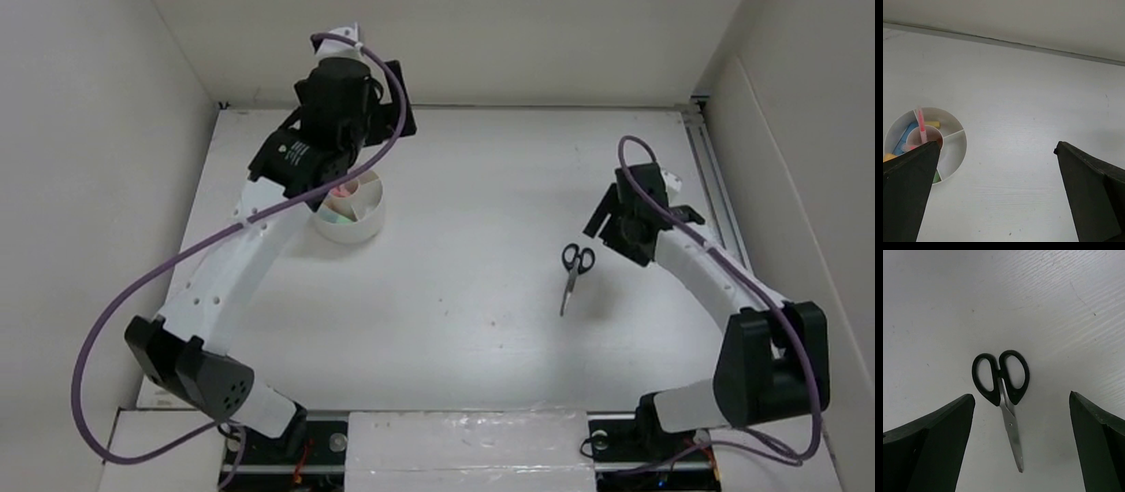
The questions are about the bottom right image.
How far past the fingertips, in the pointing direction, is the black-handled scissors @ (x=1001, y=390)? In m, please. 0.052m forward.
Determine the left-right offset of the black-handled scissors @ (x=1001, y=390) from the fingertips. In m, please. It's 0.025m left.
